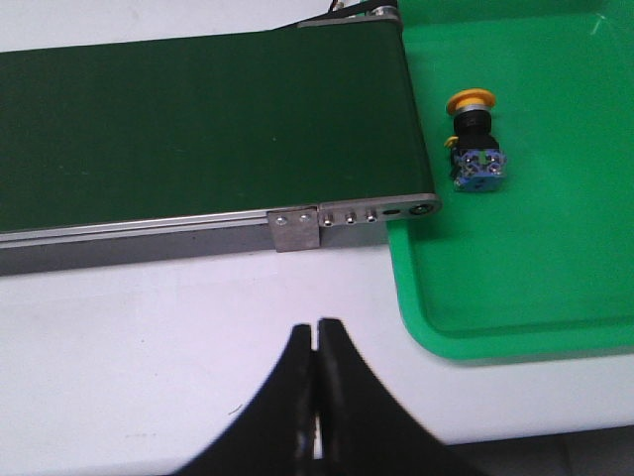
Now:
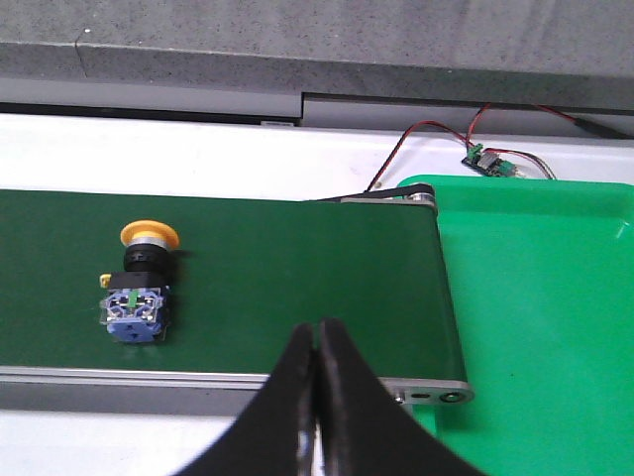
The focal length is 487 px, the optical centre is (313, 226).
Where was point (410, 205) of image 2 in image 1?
[373, 22]
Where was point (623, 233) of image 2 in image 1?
[599, 28]
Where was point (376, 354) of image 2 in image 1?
[347, 179]
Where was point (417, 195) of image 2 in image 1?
[379, 10]
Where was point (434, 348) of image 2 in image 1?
[403, 166]
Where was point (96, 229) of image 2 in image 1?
[43, 89]
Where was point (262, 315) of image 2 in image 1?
[230, 157]
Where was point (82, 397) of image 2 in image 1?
[73, 253]
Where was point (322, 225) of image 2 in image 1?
[281, 56]
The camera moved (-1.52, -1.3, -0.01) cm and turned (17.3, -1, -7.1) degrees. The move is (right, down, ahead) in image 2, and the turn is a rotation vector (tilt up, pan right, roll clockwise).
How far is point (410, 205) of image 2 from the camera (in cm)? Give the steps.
Match in image 1: (373, 22)
Lens distortion: small
With the camera's turn undone = (373, 22) rotated by (-17.3, 1, 7.1) degrees = (391, 188)
Parallax in x = 391 - 410 = -19 px
Pixels from centre = 391 - 313 = 78 px
Depth = (focal length * move right - pixels from centre * move ahead) / parallax = (487 * (-1.52) - 78 * (-0.01)) / (-19) = (-740.24 - (-0.78)) / (-19) = -739.46 / (-19) = 38.9 cm
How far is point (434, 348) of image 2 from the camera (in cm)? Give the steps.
Match in image 1: (403, 166)
Lens distortion: small
With the camera's turn undone = (403, 166) rotated by (-17.3, 1, 7.1) degrees = (411, 326)
Parallax in x = 411 - 434 = -23 px
Pixels from centre = 411 - 313 = 98 px
Depth = (focal length * move right - pixels from centre * move ahead) / parallax = (487 * (-1.52) - 98 * (-0.01)) / (-23) = (-740.24 - (-0.98)) / (-23) = -739.26 / (-23) = 32.1 cm
